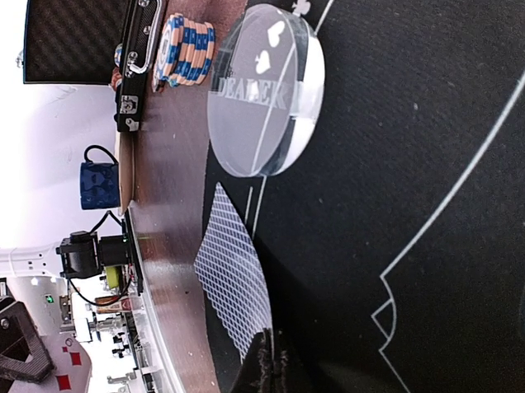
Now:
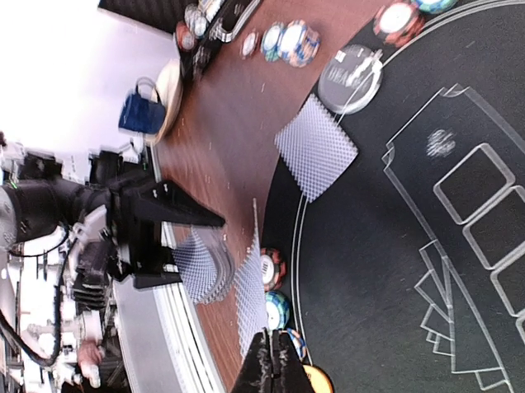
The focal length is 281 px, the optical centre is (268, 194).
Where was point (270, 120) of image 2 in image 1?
[186, 190]
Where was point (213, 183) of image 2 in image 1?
[167, 274]
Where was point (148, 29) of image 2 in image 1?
[86, 84]
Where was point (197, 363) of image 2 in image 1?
out of view
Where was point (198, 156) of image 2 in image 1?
[152, 233]
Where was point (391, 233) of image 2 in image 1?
out of view
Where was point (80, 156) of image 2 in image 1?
[50, 250]
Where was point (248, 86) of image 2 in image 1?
[165, 134]
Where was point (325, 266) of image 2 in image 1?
out of view
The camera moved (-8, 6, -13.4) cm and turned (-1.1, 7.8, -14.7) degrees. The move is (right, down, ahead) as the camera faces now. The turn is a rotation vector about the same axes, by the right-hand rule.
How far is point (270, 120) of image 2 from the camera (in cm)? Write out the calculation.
Match in image 1: (186, 190)
Lens distortion: small
With the camera's turn undone = (186, 190) rotated by (1.1, -7.8, 14.7) degrees = (147, 158)
Shift in x = 147 - 270 = -123 px
Pixels from centre = 147 - 268 = -121 px
Depth = (focal length * move right - pixels from centre * move ahead) / shift = (281 * (-8) - (-121) * (-13.4)) / (-123) = (-2248 - 1621.4) / (-123) = -3869.4 / (-123) = 31.5 cm
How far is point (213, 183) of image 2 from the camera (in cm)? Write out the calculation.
Match in image 1: (167, 274)
Lens distortion: too large to triangulate
Depth by eye: about 38.5 cm
